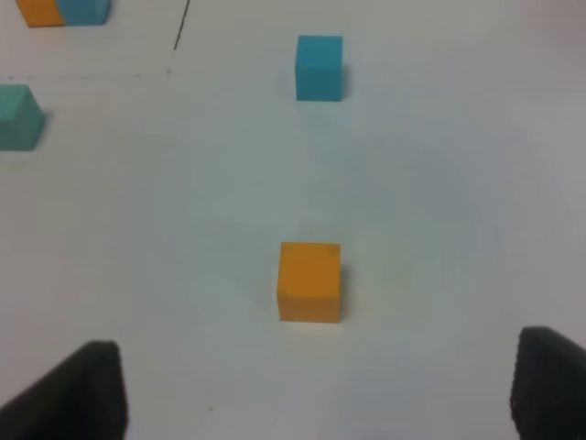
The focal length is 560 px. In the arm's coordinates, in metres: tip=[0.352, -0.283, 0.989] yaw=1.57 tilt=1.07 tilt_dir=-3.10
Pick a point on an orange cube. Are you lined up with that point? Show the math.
Orange cube: pixel (309, 281)
Going straight down, the gripper lands: below the picture
Offset right in the picture ~ -0.002 m
Offset up in the picture ~ 0.140 m
Picture right, in the arm's axes = (cos(yaw), sin(yaw)) = (cos(1.57), sin(1.57)) = (0.001, 1.000)
Picture up, in the arm's axes = (-sin(yaw), cos(yaw)) = (-1.000, 0.001)
Move = offset right * picture right + offset up * picture up = -0.002 * (0.001, 1.000) + 0.140 * (-1.000, 0.001) = (-0.140, -0.002) m
New position = tip + move = (0.352, -0.283) + (-0.140, -0.002) = (0.212, -0.285) m
Length of the move = sqrt((-0.140)**2 + (-0.002)**2) = 0.140 m
Lined up (within 0.02 m)? 0.140 >= 0.02, so no
